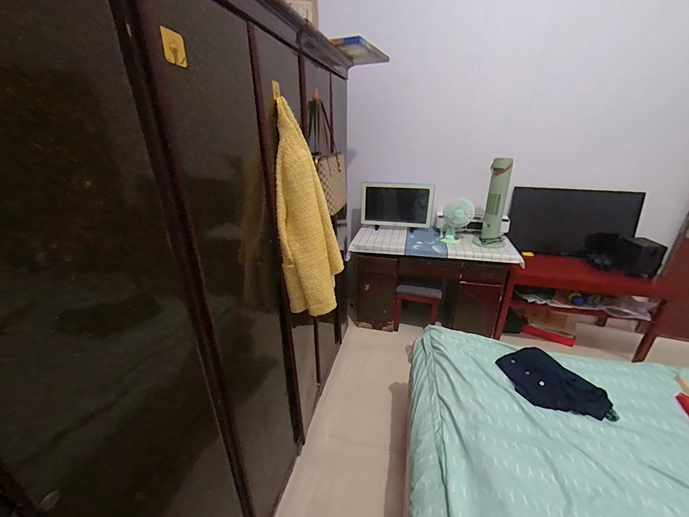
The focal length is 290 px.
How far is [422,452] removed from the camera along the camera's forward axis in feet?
3.449

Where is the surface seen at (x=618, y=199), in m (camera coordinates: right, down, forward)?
(1.965, -0.424, 2.111)

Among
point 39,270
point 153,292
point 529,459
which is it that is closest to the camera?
point 39,270

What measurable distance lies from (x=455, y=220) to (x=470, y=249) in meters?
0.242

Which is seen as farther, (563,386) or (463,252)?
(463,252)

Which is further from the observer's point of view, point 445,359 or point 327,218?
point 445,359

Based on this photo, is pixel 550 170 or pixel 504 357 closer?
pixel 504 357

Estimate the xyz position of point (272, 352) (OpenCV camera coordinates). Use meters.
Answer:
(-0.306, 0.403, 1.258)

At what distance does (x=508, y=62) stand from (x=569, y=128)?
64.6 centimetres

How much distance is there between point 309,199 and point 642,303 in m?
2.275

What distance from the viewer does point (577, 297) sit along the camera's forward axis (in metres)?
2.000

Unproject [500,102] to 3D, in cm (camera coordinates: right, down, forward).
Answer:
(117.9, -117.9, 222.3)

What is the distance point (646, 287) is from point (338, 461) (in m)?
2.191

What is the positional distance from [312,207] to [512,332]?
2.029 m

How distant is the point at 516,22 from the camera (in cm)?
193.1

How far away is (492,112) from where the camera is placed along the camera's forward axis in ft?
7.498

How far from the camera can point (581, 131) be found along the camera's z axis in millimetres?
2096

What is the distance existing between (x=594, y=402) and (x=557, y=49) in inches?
84.14

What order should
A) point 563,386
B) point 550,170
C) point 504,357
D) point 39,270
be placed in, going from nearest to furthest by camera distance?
point 39,270 → point 563,386 → point 504,357 → point 550,170

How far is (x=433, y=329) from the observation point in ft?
5.057

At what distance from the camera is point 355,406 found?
5.886 feet

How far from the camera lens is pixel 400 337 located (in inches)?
90.90

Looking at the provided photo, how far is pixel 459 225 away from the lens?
2.165m
